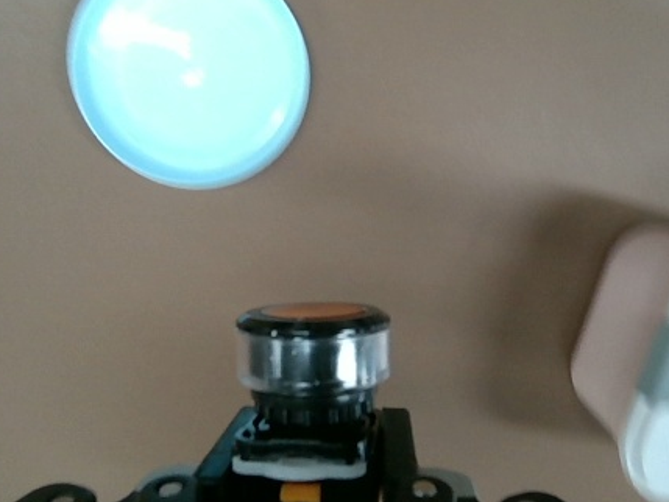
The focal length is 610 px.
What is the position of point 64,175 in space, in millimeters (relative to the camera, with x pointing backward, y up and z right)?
(-509, 63, -225)

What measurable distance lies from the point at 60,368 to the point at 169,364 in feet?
0.310

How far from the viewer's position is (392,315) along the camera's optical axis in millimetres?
583

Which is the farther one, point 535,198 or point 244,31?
point 535,198

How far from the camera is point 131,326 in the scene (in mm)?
550

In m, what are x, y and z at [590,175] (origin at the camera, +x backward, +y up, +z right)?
(-0.577, 0.074, 0.249)

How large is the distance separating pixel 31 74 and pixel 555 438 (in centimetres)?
61.4

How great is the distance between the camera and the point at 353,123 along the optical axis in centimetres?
53.3

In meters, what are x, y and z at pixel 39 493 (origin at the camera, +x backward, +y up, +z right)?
(-0.116, -0.045, -0.055)

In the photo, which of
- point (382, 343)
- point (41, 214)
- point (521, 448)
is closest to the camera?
point (382, 343)

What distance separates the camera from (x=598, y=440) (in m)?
0.657

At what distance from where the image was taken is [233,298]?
55.7 centimetres

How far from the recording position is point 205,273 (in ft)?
1.794

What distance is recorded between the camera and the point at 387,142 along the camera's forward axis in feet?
1.775

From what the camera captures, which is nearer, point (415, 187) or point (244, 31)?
point (244, 31)

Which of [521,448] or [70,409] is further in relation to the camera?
[521,448]

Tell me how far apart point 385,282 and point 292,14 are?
0.254 meters

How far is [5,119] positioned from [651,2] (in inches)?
22.72

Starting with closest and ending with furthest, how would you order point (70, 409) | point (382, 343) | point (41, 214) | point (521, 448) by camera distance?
1. point (382, 343)
2. point (41, 214)
3. point (70, 409)
4. point (521, 448)

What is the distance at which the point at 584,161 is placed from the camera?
1.878 feet

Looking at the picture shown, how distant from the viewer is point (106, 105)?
49.3 centimetres

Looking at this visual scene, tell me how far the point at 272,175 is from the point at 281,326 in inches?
16.34

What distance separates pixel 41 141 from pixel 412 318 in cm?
36.3
